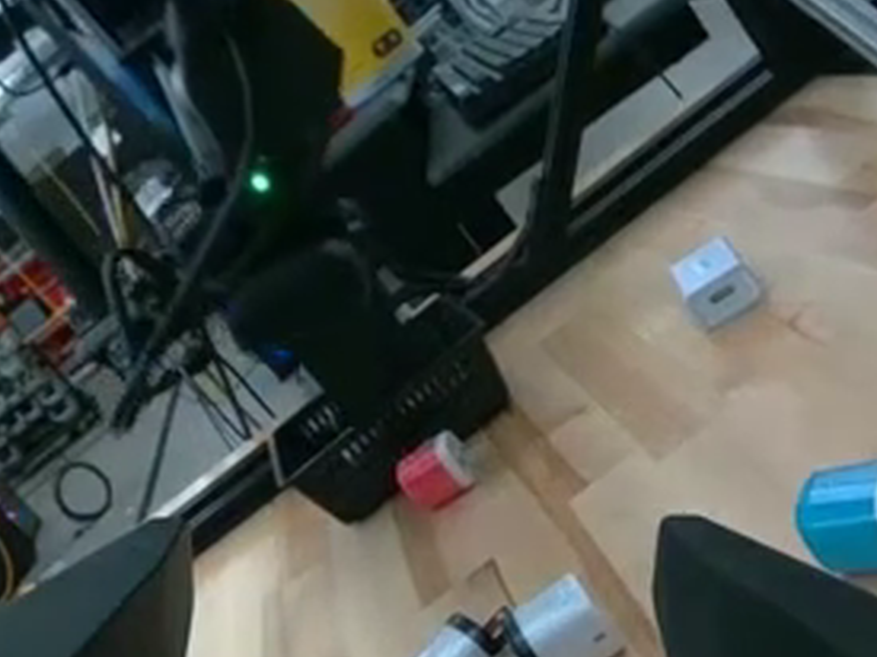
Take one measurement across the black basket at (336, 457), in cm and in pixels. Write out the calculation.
Physical size: about 13.9 cm
Edge pixels: (301, 489), (483, 344)
Apparent size = sqrt((483 - 301)^2 + (489 - 344)^2) = 233 px
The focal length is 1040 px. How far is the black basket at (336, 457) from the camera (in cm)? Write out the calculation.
Depth = focal length * physical size / apparent size = 1040 * 13.9 / 233 = 62.0 cm
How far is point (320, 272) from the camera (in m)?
0.446
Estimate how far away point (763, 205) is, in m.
0.609
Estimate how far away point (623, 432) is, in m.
0.507
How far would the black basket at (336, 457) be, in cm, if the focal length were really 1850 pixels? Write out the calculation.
Depth = focal length * physical size / apparent size = 1850 * 13.9 / 233 = 110.4 cm
